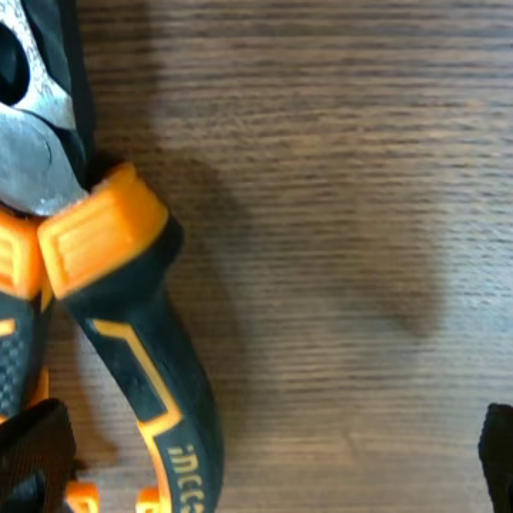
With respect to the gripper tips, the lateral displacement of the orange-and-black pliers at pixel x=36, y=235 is 1.5 inches left.
